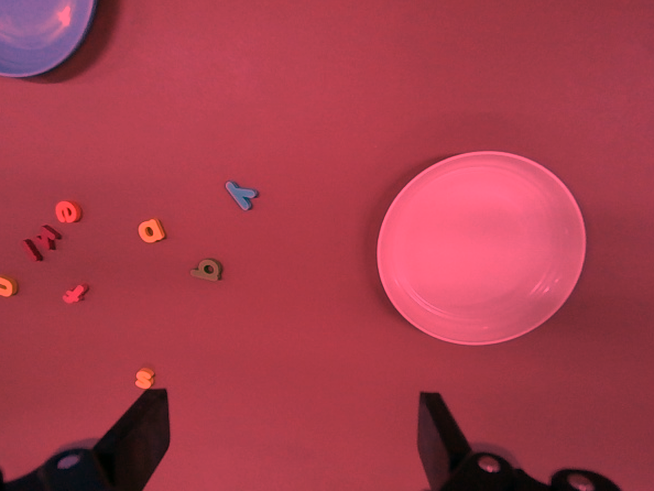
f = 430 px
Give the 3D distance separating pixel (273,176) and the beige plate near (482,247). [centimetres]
22.8 cm.
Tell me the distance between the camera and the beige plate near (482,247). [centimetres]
43.4 cm.
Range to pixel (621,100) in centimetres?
38.9 cm.
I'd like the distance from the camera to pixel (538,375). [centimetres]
46.8 cm.
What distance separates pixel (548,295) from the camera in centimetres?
42.9 cm.
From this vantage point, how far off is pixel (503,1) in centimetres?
38.1 cm.
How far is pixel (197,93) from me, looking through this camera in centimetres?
43.7 cm.
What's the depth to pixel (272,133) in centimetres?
43.8 cm.
